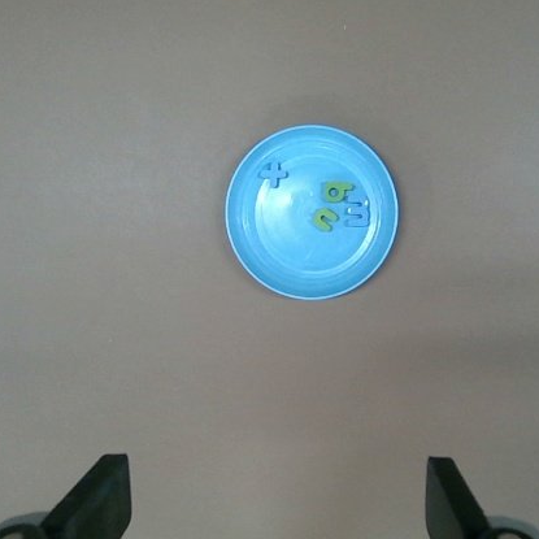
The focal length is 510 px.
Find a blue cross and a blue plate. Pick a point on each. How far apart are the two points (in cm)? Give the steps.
Blue cross: at (272, 173), depth: about 59.1 cm
Blue plate: at (312, 199), depth: about 59.6 cm
Difference across the image: about 5.6 cm
Depth difference = 59.6 - 59.1 = 0.5 cm
Total distance = sqrt(difference across the image^2 + depth difference^2) = sqrt(5.6^2 + 0.5^2) = 5.6 cm
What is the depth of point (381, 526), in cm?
66.0
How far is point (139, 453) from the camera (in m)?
0.66
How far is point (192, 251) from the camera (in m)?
0.62
